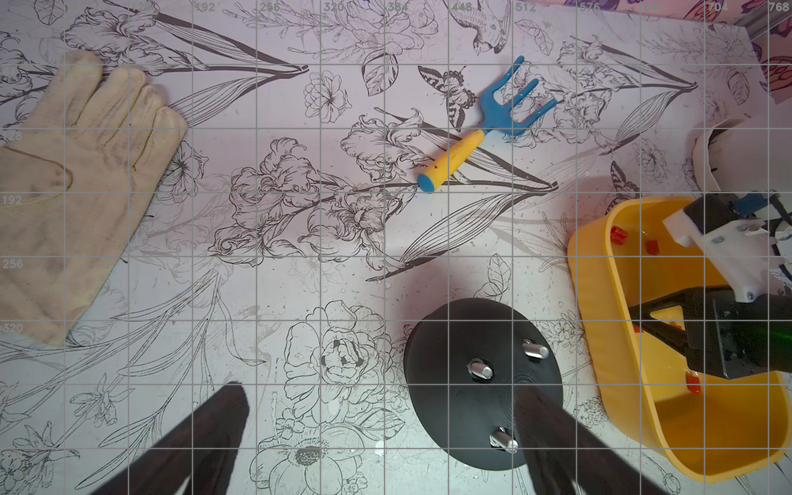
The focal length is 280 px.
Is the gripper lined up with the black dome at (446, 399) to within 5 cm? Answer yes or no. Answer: no
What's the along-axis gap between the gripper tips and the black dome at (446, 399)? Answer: 6 cm
